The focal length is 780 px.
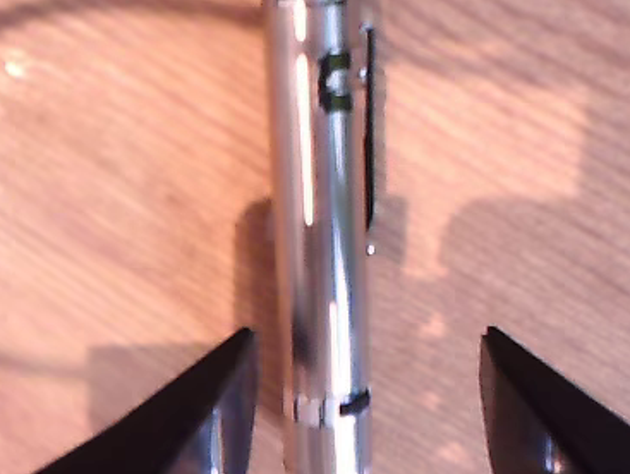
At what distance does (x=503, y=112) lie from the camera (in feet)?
0.47

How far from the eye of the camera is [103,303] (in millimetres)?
154

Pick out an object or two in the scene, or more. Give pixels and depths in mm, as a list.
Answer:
- pointer (320, 239): 135 mm

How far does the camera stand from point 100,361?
0.16 metres

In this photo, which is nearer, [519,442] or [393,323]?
[519,442]

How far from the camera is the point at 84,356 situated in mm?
156

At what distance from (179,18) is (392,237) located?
5.7 cm

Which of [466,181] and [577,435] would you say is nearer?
[577,435]

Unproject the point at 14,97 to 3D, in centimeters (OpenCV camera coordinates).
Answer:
(-5.4, -2.5, 14.3)

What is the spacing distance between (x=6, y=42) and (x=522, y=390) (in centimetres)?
10.6

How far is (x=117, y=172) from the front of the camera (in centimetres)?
14.7

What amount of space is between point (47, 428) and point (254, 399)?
0.06 meters

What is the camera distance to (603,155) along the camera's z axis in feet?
0.48

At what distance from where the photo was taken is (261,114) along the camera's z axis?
144 millimetres

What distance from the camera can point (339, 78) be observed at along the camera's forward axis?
12.8 cm

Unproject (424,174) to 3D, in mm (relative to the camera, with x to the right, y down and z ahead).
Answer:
(21, -12, 148)
